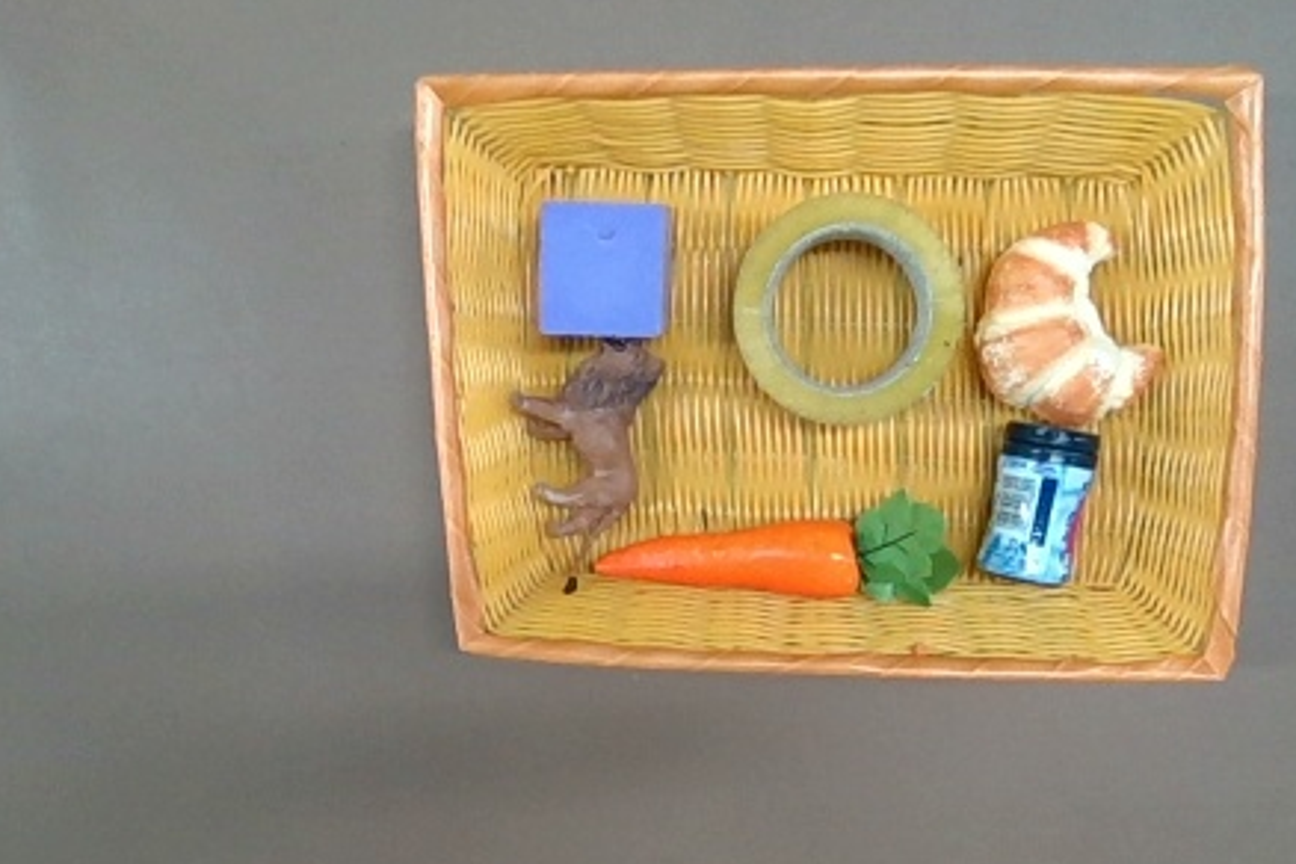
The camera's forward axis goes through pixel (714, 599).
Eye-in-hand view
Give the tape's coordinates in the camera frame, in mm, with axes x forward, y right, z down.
(564, 79, -185)

